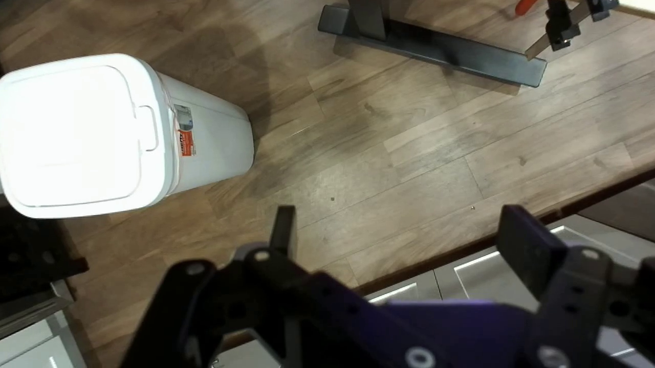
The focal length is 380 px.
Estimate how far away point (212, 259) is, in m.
1.386
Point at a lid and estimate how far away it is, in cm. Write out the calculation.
Location: (87, 159)
Endpoints: (78, 58), (90, 215)
Size in pixels = sqrt((90 - 78)^2 + (215 - 58)^2) = 157 px
Real size ≈ 32.0 cm
Depth = focal length * real size / size in pixels = 380 * 32.0 / 157 = 77.5 cm
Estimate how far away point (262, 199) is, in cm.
131.8
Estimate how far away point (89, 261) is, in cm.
149.3
